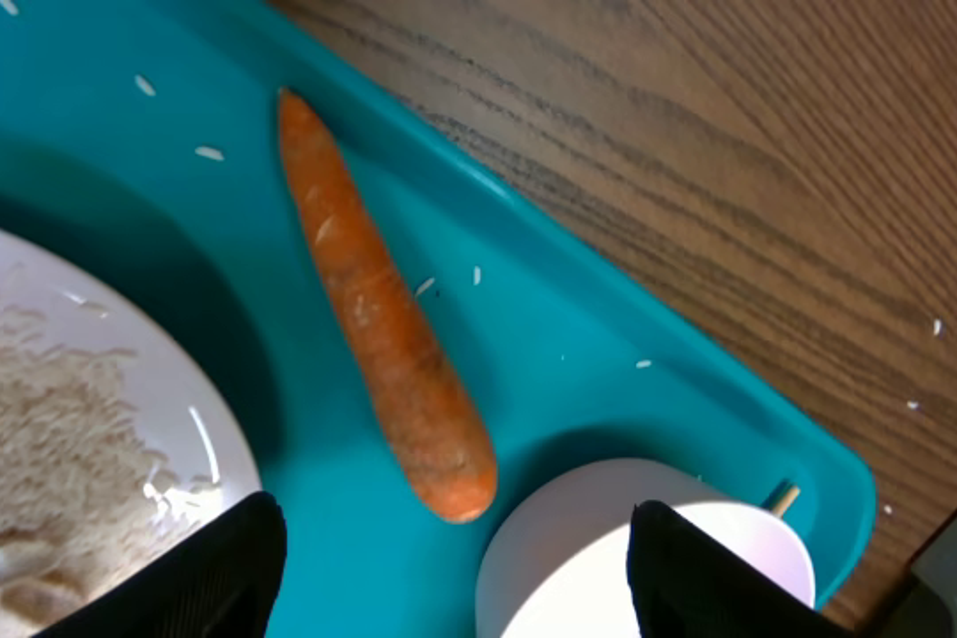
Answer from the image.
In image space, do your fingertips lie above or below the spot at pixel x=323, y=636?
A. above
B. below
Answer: A
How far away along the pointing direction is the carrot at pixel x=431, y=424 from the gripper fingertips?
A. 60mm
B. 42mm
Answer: A
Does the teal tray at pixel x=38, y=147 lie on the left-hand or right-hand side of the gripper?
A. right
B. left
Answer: B
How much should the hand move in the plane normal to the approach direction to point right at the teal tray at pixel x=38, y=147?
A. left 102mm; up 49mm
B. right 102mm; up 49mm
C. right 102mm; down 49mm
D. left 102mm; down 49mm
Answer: A
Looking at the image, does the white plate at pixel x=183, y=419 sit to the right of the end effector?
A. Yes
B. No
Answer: B
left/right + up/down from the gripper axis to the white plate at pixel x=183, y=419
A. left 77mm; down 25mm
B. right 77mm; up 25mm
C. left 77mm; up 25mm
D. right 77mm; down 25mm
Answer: A
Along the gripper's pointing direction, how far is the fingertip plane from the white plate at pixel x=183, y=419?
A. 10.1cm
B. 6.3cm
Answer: B
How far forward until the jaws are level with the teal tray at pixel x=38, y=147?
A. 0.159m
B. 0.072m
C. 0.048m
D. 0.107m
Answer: B
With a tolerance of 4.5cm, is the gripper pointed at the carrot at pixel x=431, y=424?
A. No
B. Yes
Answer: B
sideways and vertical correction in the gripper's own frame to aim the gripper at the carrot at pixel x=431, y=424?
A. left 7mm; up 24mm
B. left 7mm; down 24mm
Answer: B
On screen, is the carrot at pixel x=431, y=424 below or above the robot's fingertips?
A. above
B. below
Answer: A
